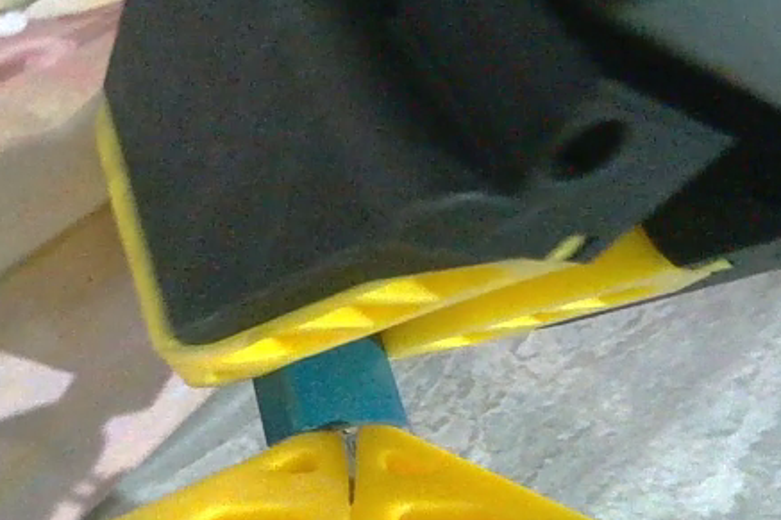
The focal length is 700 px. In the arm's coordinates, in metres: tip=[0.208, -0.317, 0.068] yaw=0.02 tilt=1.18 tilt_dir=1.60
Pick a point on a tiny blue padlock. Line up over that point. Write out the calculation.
Tiny blue padlock: at (329, 392)
Where the gripper would land: (352, 472)
Gap right in the image ≈ -0.003 m
Gap up in the image ≈ 0.007 m
Image right, in the arm's axes = (cos(yaw), sin(yaw)) = (cos(0.02), sin(0.02)) = (1.000, 0.020)
Image up, in the arm's axes = (-sin(yaw), cos(yaw)) = (-0.020, 1.000)
Move = gap right × image right + gap up × image up = -0.003 × (1.000, 0.020) + 0.007 × (-0.020, 1.000) = (-0.003, 0.007) m
Goal = tip + move = (0.208, -0.317) + (-0.003, 0.007) = (0.205, -0.310) m
Length of the move = √((-0.003)² + 0.007²) = 0.008 m
Lined up already (within 0.02 m)? 0.008 < 0.02, so yes
